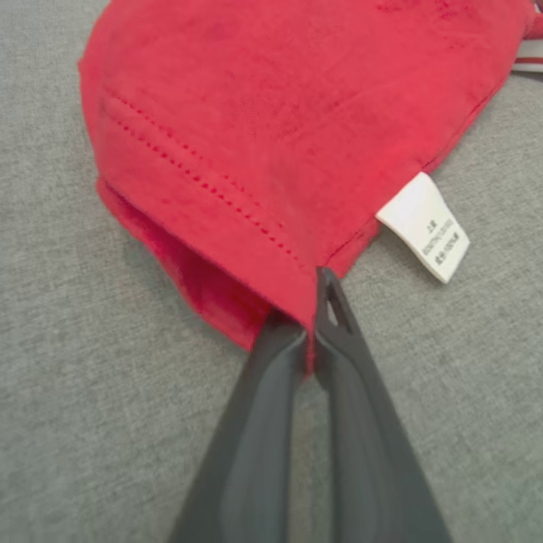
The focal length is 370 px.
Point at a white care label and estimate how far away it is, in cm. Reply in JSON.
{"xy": [417, 217], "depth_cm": 12.0}
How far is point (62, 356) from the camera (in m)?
0.092
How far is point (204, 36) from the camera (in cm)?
9.7
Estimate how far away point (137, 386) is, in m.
0.090
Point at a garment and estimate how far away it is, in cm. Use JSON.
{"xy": [273, 108], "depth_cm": 10.6}
